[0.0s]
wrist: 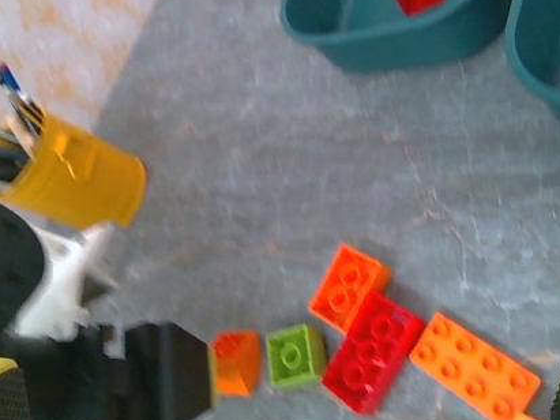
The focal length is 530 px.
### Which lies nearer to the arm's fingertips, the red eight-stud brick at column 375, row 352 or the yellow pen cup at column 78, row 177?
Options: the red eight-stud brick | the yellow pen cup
the red eight-stud brick

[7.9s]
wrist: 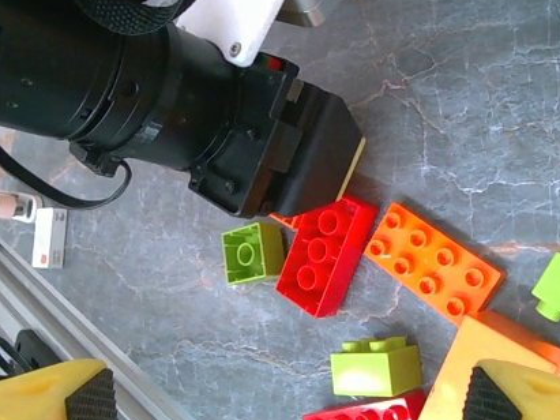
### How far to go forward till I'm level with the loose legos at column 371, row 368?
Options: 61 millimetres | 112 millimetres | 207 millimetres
112 millimetres

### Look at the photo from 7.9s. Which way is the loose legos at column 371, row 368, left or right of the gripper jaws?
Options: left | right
right

